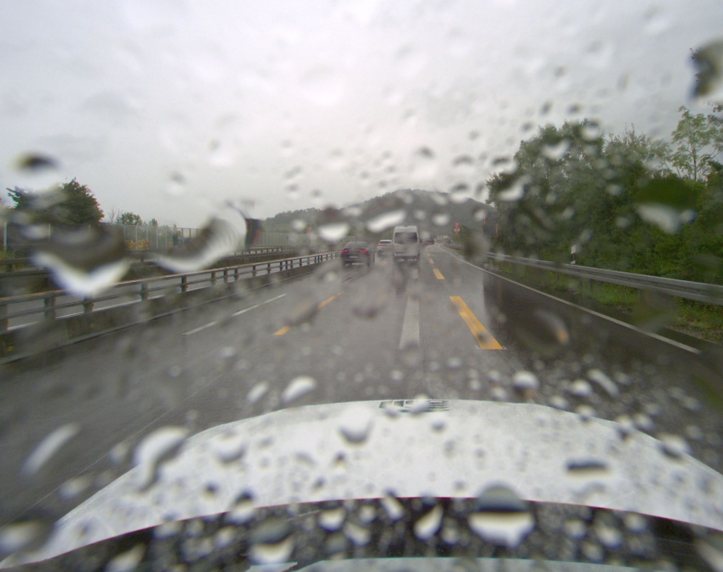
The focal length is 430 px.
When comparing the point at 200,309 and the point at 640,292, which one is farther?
the point at 200,309

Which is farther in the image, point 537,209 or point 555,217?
point 537,209

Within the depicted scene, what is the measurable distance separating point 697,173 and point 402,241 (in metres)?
17.6

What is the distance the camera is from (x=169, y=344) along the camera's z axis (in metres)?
9.62

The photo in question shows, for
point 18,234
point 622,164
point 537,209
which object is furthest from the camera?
point 18,234

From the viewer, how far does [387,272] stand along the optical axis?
2897cm

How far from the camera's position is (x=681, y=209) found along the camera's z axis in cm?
1337

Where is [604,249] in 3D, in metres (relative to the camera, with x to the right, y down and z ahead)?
(10.23, -1.48, 16.69)

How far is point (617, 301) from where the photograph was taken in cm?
996

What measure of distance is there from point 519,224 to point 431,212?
2151 cm

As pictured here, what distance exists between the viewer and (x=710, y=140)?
1303 centimetres

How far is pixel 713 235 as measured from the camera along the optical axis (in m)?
10.7

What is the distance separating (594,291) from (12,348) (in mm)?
11927

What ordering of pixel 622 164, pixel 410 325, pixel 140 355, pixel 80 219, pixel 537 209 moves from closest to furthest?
pixel 410 325, pixel 140 355, pixel 622 164, pixel 537 209, pixel 80 219

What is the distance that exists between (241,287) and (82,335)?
6.29 metres

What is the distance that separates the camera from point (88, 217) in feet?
170

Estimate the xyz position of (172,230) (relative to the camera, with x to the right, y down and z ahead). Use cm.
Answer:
(-2582, -807, 6267)

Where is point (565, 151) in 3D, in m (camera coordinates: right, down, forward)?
(14.03, -9.05, 26.87)

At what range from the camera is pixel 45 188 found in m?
49.9

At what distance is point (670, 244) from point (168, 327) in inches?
564

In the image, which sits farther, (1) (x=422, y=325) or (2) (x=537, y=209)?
(2) (x=537, y=209)

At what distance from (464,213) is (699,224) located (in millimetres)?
41421

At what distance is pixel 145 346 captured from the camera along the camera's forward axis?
9.33 meters
